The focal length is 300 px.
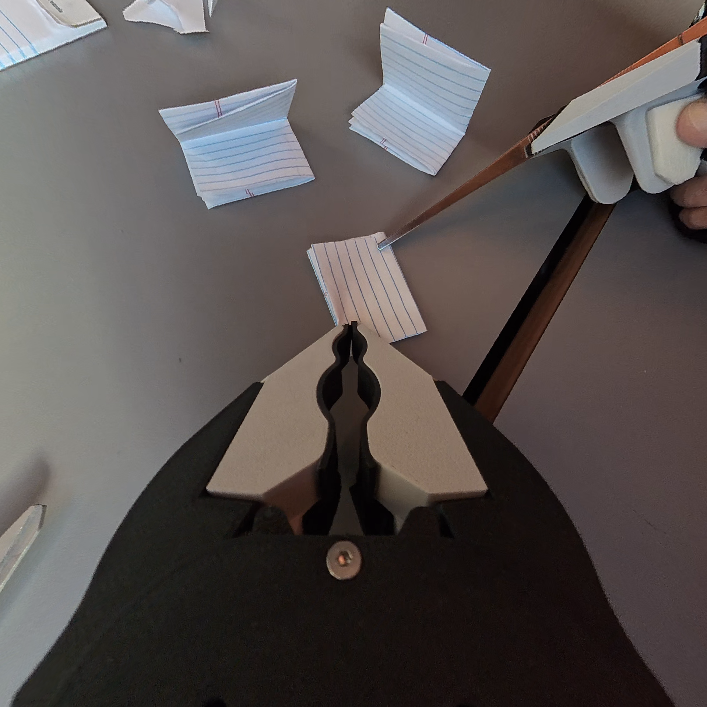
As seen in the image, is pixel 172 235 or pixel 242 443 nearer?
pixel 242 443

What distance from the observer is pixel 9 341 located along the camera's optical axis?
0.445 ft

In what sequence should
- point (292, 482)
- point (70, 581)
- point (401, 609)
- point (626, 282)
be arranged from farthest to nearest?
point (626, 282), point (70, 581), point (292, 482), point (401, 609)

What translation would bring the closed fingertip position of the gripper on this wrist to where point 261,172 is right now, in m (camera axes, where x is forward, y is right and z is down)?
(0.014, -0.051, -0.088)

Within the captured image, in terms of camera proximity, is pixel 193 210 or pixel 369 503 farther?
pixel 193 210

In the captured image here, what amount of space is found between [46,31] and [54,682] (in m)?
0.302

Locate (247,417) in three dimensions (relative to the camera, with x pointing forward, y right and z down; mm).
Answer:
(83, -30, 18)

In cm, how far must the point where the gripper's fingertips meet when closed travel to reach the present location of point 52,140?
19.4

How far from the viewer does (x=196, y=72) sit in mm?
185

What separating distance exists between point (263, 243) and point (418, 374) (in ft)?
0.384

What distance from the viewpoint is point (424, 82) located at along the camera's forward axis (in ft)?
0.573

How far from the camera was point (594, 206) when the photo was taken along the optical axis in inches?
7.93

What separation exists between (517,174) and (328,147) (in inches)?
4.94

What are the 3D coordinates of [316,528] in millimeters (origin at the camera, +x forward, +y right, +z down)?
(132, -16, 78)

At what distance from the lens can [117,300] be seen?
14.6 cm

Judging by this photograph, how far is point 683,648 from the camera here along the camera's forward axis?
5.39 inches

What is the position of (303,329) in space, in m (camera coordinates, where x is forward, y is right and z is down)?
(0.154, -0.026, -0.012)

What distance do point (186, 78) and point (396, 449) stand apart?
250mm

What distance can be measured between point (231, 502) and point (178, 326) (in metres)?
0.113

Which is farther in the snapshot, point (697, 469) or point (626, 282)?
point (626, 282)

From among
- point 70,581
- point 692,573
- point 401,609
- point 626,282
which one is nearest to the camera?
point 401,609

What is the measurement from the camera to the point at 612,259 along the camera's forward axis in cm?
18.8

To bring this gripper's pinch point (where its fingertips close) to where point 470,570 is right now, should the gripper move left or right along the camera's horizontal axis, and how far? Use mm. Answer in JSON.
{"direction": "right", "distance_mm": 20}

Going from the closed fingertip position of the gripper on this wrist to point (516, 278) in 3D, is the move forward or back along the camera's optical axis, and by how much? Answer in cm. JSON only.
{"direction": "forward", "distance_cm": 2.4}

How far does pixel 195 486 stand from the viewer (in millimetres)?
66

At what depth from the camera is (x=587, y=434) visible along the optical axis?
0.158 m
